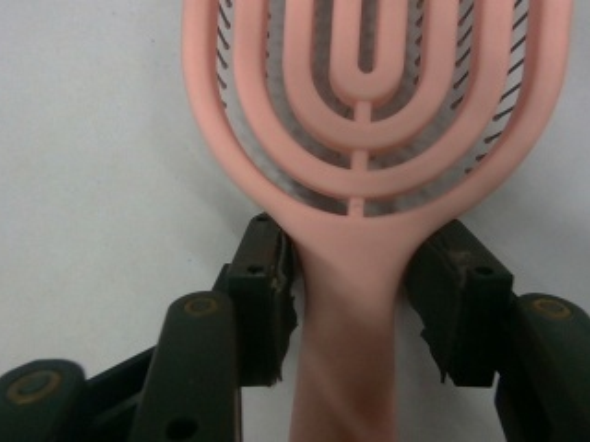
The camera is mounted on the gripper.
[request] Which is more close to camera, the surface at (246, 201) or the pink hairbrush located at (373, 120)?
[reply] The pink hairbrush located at (373, 120)
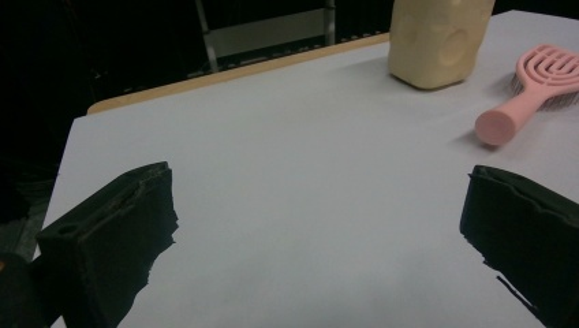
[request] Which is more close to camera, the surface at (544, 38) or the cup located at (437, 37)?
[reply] The cup located at (437, 37)
